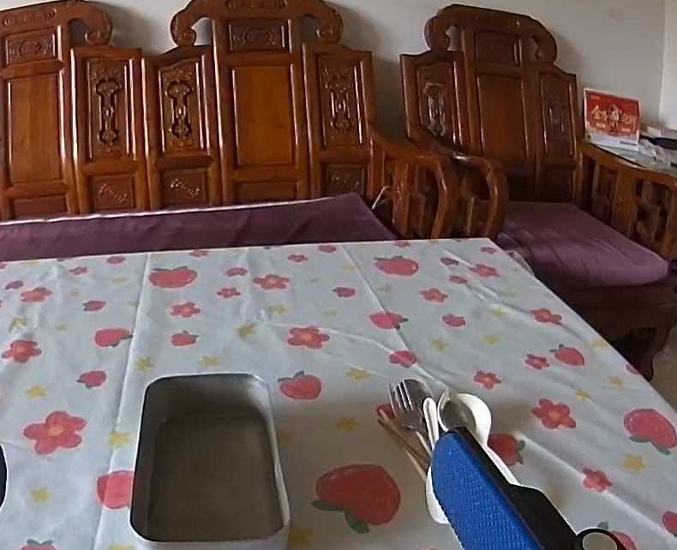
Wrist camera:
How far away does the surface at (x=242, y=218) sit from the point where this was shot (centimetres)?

142.1

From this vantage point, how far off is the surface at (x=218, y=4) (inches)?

55.1

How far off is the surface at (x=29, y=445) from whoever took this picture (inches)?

17.8

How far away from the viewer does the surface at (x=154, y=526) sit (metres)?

0.391

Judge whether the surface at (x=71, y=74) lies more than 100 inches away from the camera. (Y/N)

N

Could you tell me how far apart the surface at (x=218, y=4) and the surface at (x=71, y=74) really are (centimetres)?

49.1

